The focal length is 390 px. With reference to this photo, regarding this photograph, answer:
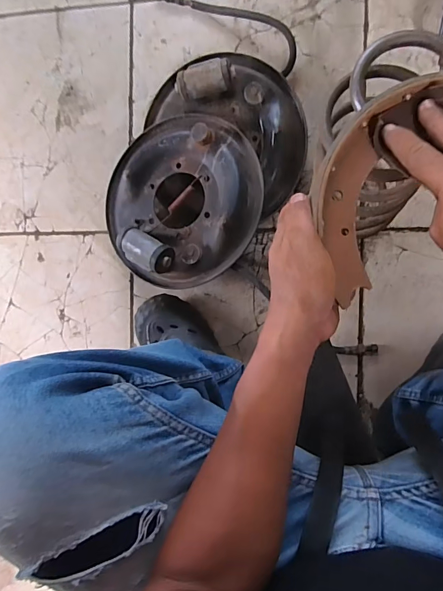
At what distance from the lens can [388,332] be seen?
25.09 inches

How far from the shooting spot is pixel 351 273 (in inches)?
12.44

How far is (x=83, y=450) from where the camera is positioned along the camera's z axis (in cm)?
26.8

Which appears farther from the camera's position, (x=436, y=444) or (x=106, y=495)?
(x=436, y=444)

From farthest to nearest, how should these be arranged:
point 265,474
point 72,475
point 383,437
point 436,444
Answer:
point 383,437 > point 436,444 > point 265,474 > point 72,475

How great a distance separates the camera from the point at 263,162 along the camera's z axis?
647 mm

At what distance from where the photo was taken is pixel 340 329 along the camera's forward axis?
2.151ft

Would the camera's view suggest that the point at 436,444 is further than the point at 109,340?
No

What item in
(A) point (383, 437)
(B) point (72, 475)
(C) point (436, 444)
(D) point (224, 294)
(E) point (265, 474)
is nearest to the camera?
(B) point (72, 475)

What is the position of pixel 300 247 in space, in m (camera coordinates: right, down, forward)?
(0.058, -0.035, 0.288)

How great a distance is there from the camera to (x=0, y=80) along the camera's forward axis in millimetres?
789

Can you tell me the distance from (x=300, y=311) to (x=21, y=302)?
67.0 centimetres

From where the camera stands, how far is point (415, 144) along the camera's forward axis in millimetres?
298

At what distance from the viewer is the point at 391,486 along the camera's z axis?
35.0cm

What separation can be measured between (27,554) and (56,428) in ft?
0.28

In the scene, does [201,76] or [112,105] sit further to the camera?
[112,105]

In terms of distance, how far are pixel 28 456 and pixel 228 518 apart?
14.2 centimetres

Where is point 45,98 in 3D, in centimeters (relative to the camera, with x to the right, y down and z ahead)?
(-32.2, -36.0, 77.5)

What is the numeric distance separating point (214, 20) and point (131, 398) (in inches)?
26.86

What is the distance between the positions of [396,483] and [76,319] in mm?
612

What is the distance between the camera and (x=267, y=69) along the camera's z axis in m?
0.63

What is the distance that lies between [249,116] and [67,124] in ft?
1.14

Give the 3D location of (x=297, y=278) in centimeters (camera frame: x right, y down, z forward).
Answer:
(5.6, -1.1, 28.7)
